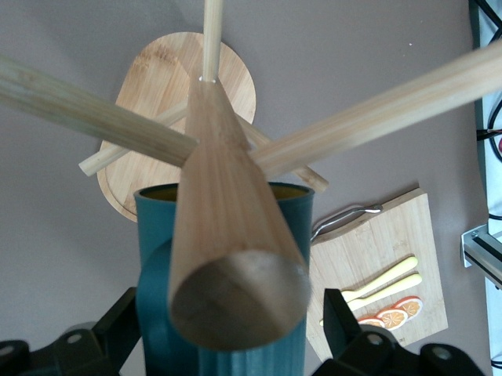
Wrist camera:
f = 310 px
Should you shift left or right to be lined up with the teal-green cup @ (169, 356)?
left

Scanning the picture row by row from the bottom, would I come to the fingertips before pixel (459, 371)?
no

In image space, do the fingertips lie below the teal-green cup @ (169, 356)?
no

